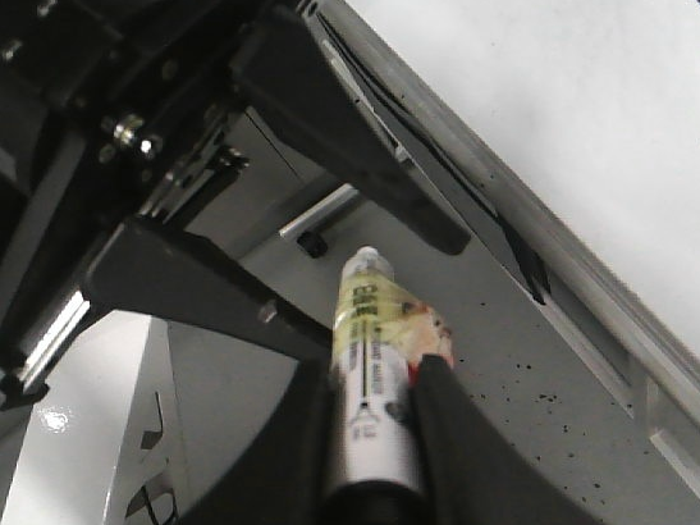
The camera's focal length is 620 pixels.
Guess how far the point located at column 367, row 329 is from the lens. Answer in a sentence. It's about 11.8 cm away.
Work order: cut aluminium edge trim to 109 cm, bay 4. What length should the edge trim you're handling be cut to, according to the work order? 109 cm
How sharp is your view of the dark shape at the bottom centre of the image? It is blurry and out of focus.
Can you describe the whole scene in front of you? My dark gripper fingers reach in from the left, near a pale yellow and white item with printed lettering and a red patch. Behind it is a grey floor with small dark specks, and a white surface with a metallic-looking edge fills the upper right. Another white surface shows at the lower left.
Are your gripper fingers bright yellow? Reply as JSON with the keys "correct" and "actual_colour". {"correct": false, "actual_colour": "black"}
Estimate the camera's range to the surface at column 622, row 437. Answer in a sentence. I'd estimate 102.6 cm.
